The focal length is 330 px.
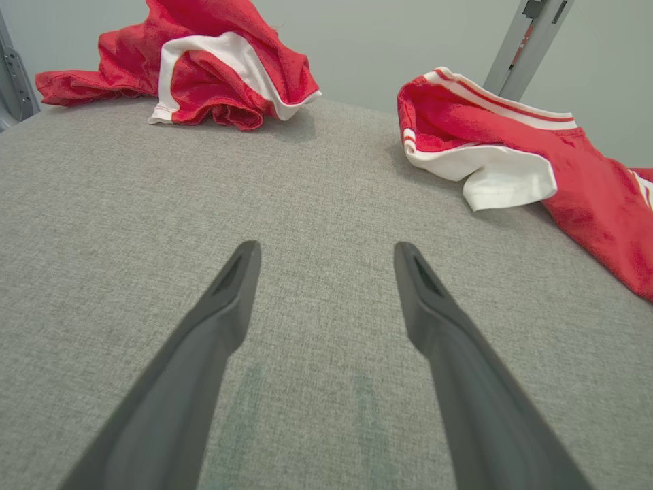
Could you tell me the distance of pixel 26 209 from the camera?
18.7 cm

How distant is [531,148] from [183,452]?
10.84 inches

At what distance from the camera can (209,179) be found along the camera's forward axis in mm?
224

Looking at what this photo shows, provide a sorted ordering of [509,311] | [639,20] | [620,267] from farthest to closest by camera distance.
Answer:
[639,20] → [620,267] → [509,311]

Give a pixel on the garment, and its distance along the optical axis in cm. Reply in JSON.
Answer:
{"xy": [596, 203], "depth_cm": 23.3}

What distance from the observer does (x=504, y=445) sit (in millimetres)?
54

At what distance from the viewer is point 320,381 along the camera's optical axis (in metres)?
0.146

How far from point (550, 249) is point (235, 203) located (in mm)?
216

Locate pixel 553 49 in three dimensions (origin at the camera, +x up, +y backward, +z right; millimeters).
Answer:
(336, -551, 390)

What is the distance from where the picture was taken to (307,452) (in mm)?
129

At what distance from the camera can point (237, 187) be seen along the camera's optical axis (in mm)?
222

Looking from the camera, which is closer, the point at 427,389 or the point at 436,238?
the point at 427,389

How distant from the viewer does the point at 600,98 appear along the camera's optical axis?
0.592 m

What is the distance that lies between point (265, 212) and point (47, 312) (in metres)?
0.122

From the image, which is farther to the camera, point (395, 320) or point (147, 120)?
point (147, 120)

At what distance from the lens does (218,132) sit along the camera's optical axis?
0.889ft

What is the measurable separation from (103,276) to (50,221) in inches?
2.30

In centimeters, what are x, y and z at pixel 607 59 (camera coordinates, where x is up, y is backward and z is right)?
(32.0, -54.9, 48.6)
